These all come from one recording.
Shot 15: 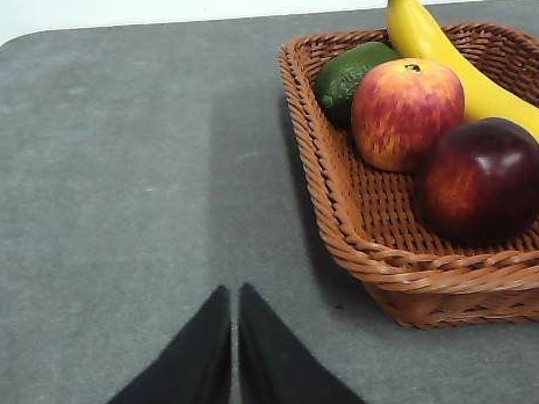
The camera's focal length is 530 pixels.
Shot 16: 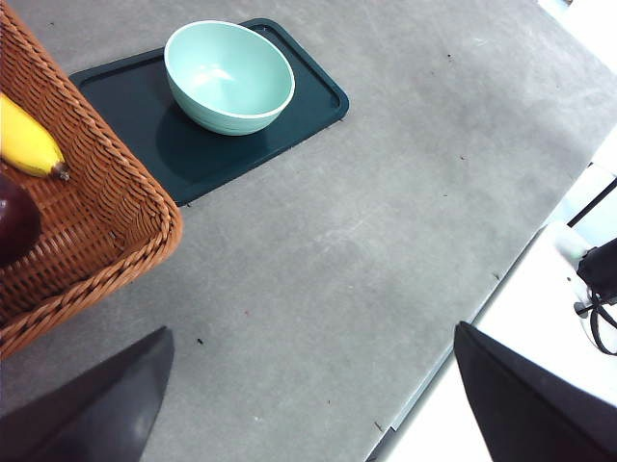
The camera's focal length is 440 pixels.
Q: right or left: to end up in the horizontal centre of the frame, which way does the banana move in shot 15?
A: left
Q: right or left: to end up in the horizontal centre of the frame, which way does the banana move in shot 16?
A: right
